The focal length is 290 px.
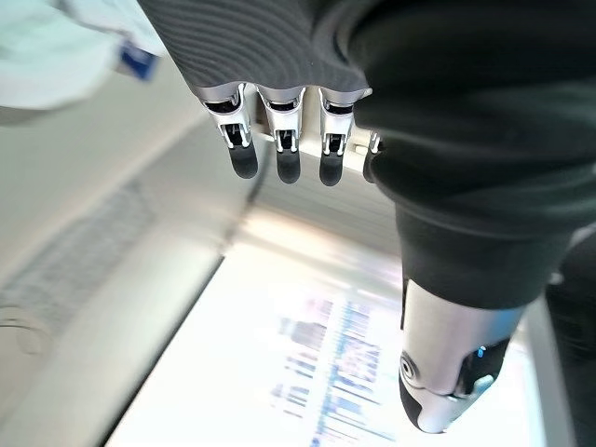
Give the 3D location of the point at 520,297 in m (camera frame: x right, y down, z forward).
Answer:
(0.048, 0.013, 0.066)

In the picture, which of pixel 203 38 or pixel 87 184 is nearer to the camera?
pixel 203 38

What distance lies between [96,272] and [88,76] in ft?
3.24

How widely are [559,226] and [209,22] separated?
0.09 m

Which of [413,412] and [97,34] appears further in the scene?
[97,34]

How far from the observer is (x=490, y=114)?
44 millimetres

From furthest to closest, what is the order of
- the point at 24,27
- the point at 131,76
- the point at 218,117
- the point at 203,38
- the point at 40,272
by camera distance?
the point at 40,272
the point at 131,76
the point at 24,27
the point at 218,117
the point at 203,38

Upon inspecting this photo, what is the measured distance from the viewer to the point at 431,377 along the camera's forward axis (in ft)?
0.34

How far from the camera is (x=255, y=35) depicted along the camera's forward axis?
67 mm

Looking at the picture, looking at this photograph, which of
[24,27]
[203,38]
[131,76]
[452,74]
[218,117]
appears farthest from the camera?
[131,76]

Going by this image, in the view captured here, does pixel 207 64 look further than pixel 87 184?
No

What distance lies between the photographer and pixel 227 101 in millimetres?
123

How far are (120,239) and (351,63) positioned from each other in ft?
4.42

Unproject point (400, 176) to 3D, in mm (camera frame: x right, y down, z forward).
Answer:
(20, -13, 60)

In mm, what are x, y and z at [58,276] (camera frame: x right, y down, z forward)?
(-798, 122, 937)

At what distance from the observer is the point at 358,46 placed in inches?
2.15

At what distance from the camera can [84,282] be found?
1064 mm

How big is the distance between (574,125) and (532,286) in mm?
36

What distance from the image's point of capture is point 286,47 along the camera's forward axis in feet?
0.23

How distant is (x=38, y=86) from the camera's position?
0.28m

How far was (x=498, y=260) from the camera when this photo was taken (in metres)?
0.06

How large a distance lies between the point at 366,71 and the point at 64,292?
1266mm

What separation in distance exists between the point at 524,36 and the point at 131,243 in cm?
145.1
